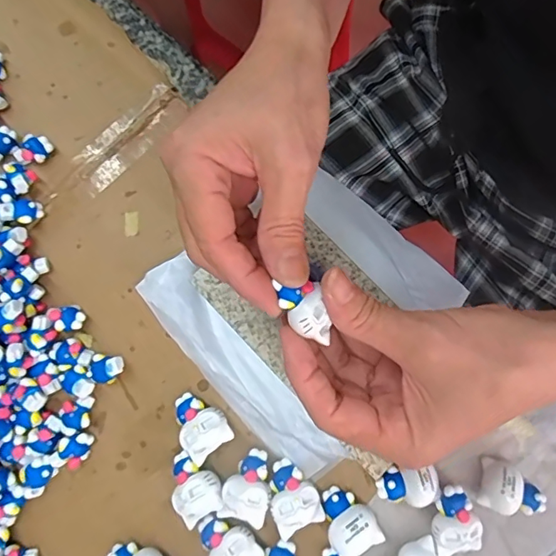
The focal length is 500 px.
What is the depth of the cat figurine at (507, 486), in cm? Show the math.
Edge pixels: (481, 478), (546, 508)
Physical size ≈ 3.9 cm
Size in pixels = √((546 - 481)² + (508 - 478)²) = 72 px
Distance from the camera = focal length × physical size / size in pixels = 500 × 3.9 / 72 = 27.1 cm
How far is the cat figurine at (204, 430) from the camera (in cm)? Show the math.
Edge pixels: (176, 399), (219, 448)
Physical size ≈ 3.6 cm
Size in pixels = √((219 - 176)² + (448 - 399)²) = 65 px
Distance from the camera = focal length × physical size / size in pixels = 500 × 3.6 / 65 = 27.7 cm
